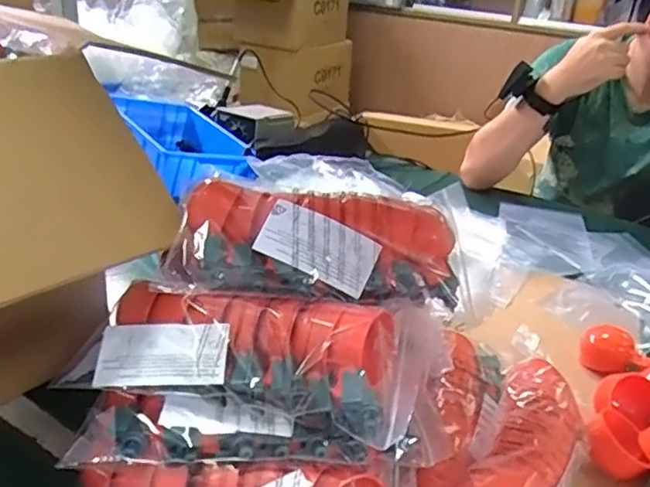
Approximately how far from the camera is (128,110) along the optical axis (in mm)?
1170

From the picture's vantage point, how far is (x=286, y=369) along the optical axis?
1.512ft

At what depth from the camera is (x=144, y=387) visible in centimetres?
46.7

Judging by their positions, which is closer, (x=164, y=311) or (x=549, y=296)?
(x=164, y=311)

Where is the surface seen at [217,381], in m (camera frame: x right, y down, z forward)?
(-0.080, 0.103, 0.461)

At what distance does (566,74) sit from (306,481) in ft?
2.79

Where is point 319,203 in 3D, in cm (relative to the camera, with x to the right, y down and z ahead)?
(-0.5, -3.4, 52.6)

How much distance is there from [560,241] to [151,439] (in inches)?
30.82

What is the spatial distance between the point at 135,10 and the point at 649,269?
1246mm

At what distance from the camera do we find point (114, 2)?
1431mm

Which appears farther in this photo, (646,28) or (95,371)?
(646,28)

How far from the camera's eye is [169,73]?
1418 millimetres

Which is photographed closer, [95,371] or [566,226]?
[95,371]

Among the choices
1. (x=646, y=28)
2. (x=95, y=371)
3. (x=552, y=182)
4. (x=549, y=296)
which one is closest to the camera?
(x=95, y=371)

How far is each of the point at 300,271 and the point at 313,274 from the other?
0.01 metres

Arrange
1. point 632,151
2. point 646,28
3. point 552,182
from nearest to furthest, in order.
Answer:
point 646,28
point 632,151
point 552,182

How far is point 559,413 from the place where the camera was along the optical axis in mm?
536

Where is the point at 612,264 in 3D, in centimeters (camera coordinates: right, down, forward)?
(44.0, 3.3, 95.0)

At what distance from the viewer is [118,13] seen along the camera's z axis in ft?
4.77

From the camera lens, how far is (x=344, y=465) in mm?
469

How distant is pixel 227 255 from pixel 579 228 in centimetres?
80.4

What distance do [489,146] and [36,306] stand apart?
84.3 cm

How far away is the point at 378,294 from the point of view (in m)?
0.53
